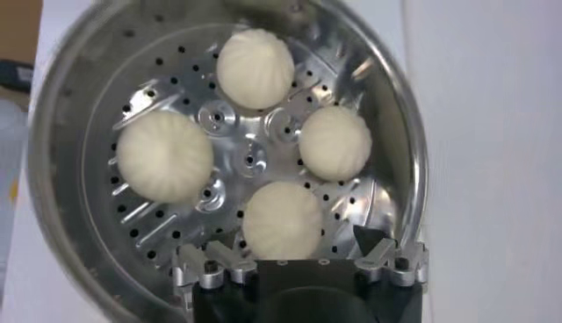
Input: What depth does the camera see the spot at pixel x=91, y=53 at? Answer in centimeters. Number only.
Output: 21.3
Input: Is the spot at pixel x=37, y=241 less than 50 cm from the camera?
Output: Yes
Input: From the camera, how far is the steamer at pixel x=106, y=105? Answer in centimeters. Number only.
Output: 25.0
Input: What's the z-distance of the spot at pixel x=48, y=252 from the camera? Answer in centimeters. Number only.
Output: 34.5
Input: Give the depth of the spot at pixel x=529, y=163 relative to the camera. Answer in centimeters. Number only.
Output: 46.5
